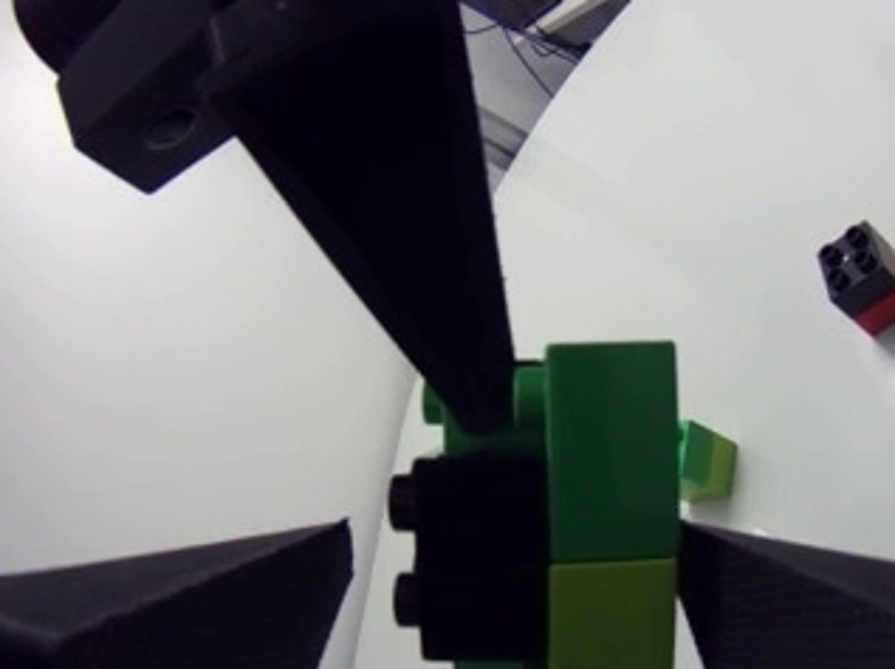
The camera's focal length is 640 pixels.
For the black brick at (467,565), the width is 19 mm.
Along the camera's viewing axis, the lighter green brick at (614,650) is 87 mm out.
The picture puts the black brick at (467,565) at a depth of 90 mm.
